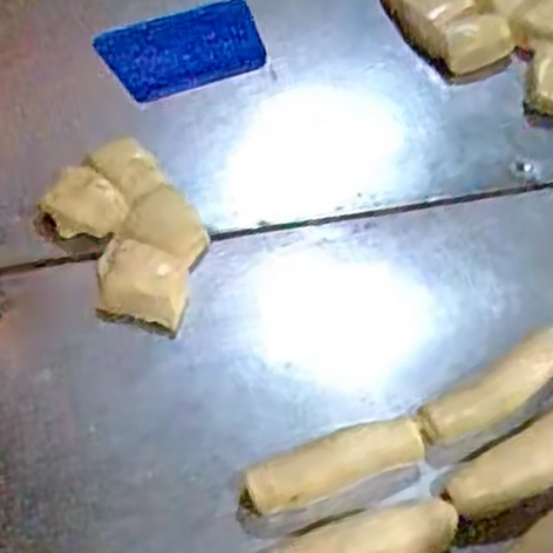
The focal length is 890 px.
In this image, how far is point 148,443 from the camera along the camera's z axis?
0.526 metres

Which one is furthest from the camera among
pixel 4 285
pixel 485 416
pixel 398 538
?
pixel 4 285

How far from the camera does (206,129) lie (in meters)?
0.691

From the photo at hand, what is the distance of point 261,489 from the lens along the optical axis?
1.616 ft

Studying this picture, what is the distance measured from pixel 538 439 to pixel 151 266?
0.261 metres

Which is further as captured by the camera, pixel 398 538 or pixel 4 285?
pixel 4 285

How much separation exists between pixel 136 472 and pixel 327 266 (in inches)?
7.70

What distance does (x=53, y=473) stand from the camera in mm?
506

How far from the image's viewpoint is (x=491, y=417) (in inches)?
20.62

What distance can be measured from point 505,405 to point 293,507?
0.138m

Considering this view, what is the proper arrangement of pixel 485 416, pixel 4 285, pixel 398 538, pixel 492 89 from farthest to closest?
pixel 492 89
pixel 4 285
pixel 485 416
pixel 398 538

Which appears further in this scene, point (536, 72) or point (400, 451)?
point (536, 72)

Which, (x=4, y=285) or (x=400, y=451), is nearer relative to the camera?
(x=400, y=451)

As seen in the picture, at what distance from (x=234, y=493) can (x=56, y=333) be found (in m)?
0.155

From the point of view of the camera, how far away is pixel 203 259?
1.964ft

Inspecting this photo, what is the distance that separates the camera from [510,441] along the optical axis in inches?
20.31

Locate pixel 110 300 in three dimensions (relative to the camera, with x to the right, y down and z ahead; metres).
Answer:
(-0.108, 0.016, 0.574)

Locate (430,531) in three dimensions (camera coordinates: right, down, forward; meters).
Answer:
(0.081, 0.135, 0.476)

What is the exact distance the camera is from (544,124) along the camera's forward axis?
69.6 centimetres

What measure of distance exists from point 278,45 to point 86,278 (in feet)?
0.993

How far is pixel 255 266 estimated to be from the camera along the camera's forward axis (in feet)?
2.006

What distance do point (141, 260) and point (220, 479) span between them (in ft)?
0.516

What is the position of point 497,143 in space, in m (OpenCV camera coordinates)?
(0.165, -0.100, 0.680)
